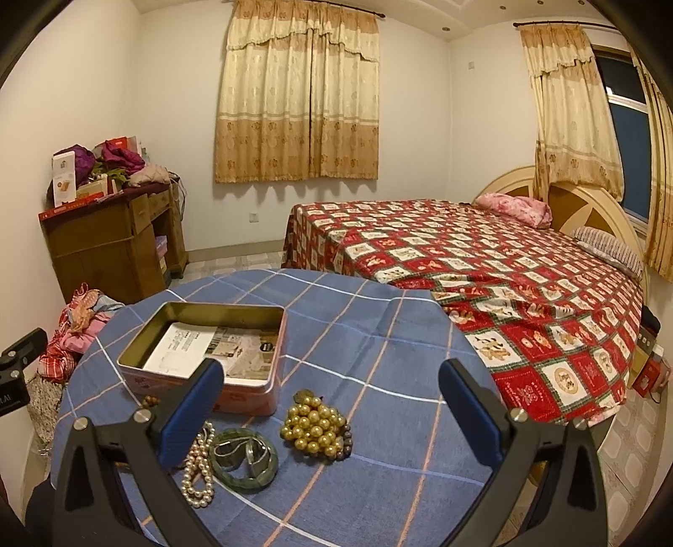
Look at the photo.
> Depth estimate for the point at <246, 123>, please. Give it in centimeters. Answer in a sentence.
From the viewpoint of this photo, the point at <246, 123> is 176 centimeters away.
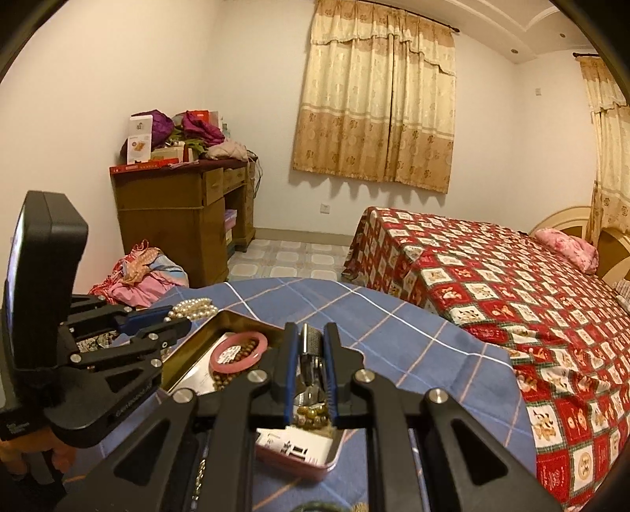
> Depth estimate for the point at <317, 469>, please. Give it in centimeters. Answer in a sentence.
From the viewpoint of this photo, the point at <317, 469> is 14 centimeters away.
